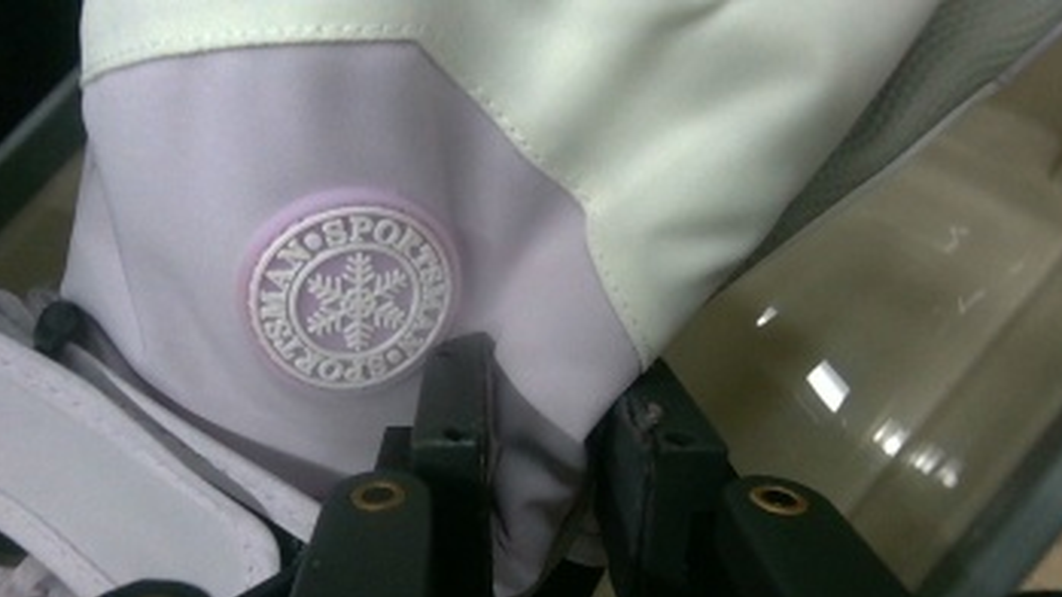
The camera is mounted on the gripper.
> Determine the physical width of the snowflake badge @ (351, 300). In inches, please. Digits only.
0.9
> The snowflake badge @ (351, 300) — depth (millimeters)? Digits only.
79
